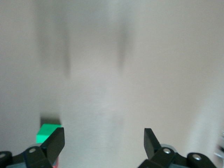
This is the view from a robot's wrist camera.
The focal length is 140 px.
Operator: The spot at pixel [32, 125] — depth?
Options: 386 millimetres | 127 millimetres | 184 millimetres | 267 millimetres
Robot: 267 millimetres
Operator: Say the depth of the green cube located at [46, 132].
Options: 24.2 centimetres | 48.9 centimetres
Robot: 24.2 centimetres
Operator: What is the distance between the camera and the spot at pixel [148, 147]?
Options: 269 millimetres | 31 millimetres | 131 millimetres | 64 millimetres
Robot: 131 millimetres
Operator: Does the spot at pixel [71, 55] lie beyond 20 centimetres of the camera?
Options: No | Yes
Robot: Yes
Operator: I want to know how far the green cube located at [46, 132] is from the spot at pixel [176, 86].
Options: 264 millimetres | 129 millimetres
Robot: 264 millimetres
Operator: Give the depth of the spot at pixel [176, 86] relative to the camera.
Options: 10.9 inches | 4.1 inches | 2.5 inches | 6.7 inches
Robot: 10.9 inches
